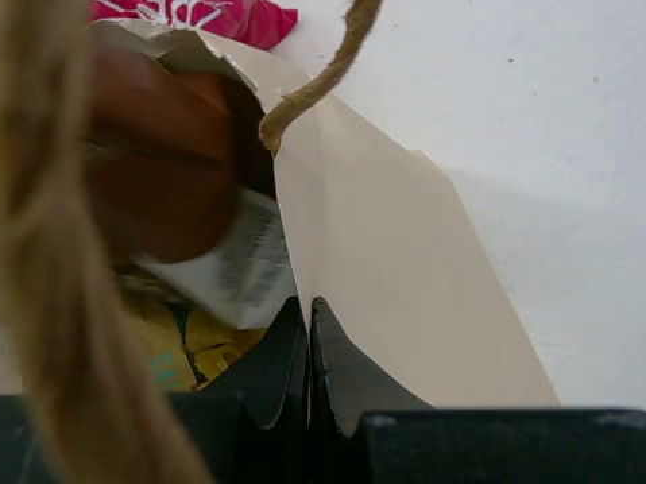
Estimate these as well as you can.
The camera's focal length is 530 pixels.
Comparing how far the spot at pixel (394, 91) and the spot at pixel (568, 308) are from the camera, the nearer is the spot at pixel (568, 308).
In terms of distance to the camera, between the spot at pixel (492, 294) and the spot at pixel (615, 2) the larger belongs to the spot at pixel (615, 2).
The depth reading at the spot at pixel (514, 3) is 50.7 centimeters.
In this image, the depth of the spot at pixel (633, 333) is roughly 40.6 centimeters.
